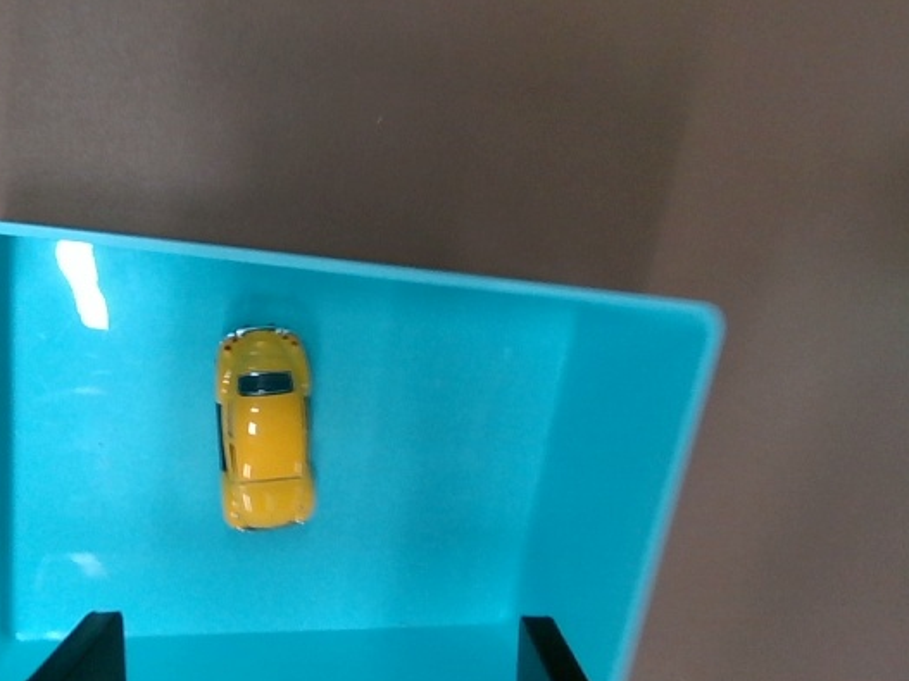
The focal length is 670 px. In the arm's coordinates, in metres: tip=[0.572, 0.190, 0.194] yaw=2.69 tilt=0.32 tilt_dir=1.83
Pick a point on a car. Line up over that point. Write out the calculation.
Car: pixel (266, 430)
Going straight down, the gripper lands at: (270, 403)
Offset right in the picture: about -0.003 m
Offset up in the picture: about -0.012 m
Picture right, in the arm's axes = (cos(yaw), sin(yaw)) = (cos(2.69), sin(2.69)) = (-0.900, 0.436)
Picture up, in the arm's axes = (-sin(yaw), cos(yaw)) = (-0.436, -0.900)
Move = offset right * picture right + offset up * picture up = -0.003 * (-0.900, 0.436) + (-0.012) * (-0.436, -0.900) = (0.008, 0.009) m
Target = tip + move = (0.572, 0.190) + (0.008, 0.009) = (0.580, 0.199) m
Length of the move = sqrt(0.008^2 + 0.009^2) = 0.012 m
Lined up already (within 0.02 m)? 0.012 < 0.02, so yes
